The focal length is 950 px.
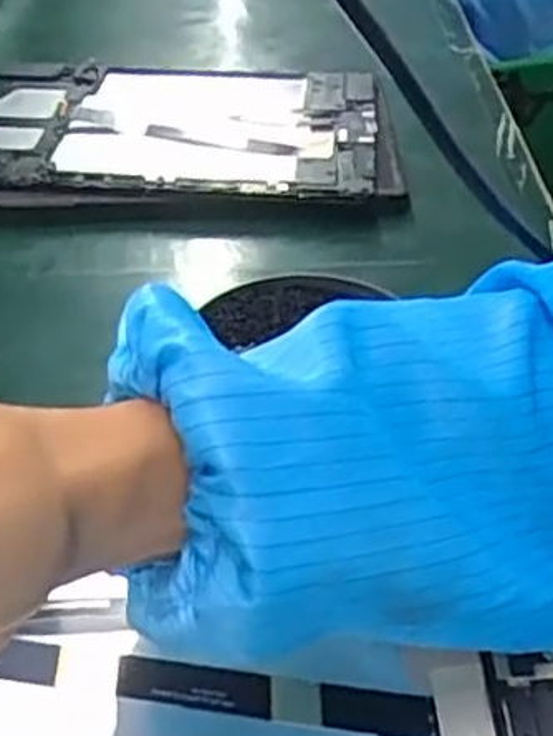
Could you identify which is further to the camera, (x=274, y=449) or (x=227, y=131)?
(x=227, y=131)

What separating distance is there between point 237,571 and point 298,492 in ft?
0.071

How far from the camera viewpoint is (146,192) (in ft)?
1.676

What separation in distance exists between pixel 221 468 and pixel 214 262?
30.1 cm

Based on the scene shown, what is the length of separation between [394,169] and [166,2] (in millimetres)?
305

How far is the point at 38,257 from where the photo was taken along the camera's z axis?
0.491 meters

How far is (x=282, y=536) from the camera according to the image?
207 mm

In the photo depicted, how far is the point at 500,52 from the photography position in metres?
1.157

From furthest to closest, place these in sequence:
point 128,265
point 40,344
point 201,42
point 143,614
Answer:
point 201,42 → point 128,265 → point 40,344 → point 143,614

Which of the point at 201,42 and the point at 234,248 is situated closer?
the point at 234,248

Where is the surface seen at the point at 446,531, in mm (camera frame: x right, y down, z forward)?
(43, 41, 240)

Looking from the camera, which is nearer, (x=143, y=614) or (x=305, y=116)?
(x=143, y=614)

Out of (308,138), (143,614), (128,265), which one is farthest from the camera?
(308,138)

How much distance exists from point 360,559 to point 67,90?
1.479 feet

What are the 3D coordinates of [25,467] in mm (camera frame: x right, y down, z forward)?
(-47, 19, 183)

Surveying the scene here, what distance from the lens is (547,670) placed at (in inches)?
11.36

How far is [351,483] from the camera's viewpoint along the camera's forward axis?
218 mm

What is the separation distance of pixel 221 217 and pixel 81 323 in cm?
10.8

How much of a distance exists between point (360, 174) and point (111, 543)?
13.56 inches

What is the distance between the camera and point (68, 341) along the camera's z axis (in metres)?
0.435

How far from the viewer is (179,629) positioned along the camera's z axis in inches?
9.19

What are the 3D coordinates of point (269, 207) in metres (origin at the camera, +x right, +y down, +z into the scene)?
(-0.004, -0.086, 0.508)

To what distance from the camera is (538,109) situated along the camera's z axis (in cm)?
95.5
